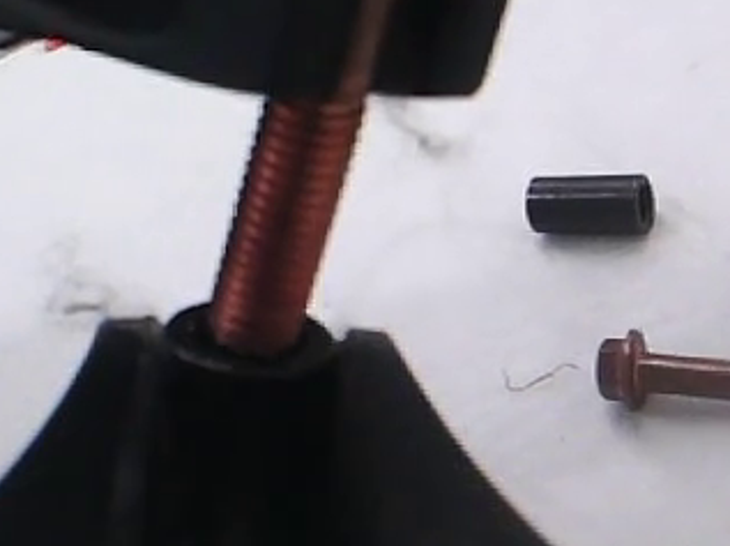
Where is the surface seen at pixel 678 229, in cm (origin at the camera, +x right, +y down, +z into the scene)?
(8.9, -1.3, 34.0)

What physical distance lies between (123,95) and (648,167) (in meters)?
0.27

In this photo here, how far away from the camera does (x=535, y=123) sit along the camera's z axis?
397 mm

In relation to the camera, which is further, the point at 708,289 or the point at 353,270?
the point at 353,270

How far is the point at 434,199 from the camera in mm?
390

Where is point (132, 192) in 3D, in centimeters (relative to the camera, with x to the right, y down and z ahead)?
(-9.7, -3.3, 46.8)

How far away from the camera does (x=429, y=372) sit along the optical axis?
1.110 feet

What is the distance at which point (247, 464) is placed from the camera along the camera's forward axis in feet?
0.35

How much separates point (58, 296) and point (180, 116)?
4.19 inches

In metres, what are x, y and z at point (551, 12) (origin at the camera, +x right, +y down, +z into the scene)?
(0.072, -0.101, 0.440)

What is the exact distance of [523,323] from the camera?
337 millimetres

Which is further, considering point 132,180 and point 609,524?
point 132,180

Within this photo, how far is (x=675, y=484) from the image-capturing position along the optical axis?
28.6 centimetres

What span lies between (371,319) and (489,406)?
55 millimetres

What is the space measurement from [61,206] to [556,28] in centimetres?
22.0

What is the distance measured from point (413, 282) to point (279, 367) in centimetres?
26.2

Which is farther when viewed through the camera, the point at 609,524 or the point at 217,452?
the point at 609,524

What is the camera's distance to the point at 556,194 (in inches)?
13.65

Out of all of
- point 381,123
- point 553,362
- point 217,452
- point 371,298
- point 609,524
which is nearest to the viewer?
point 217,452

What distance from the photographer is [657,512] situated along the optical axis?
283 mm

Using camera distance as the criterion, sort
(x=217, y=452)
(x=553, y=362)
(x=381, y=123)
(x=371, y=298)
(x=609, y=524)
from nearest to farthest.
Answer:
(x=217, y=452)
(x=609, y=524)
(x=553, y=362)
(x=371, y=298)
(x=381, y=123)

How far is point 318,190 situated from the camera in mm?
100

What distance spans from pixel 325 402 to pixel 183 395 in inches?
0.52
